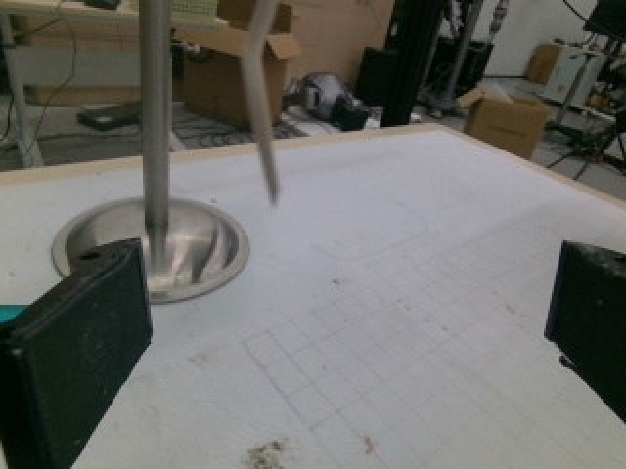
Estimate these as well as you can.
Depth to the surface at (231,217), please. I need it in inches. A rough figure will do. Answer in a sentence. The z-distance from the camera to the surface at (231,217) is 16 inches.
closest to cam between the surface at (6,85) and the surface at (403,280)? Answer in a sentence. Between the surface at (6,85) and the surface at (403,280), the one more in the foreground is the surface at (403,280).
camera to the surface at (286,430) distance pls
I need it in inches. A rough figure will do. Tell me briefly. The depth at the surface at (286,430) is 9 inches.
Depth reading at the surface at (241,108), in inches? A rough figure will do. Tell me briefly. The surface at (241,108) is at a depth of 91 inches.
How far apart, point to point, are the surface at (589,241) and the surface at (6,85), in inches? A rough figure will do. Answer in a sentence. The direct distance between the surface at (589,241) and the surface at (6,85) works out to 105 inches.
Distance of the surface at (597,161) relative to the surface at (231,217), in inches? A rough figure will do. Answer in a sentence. The surface at (597,161) lies at a distance from the surface at (231,217) of about 136 inches.
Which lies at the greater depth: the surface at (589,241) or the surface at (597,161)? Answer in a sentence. When the surface at (589,241) and the surface at (597,161) are compared by camera distance, the farther is the surface at (597,161).
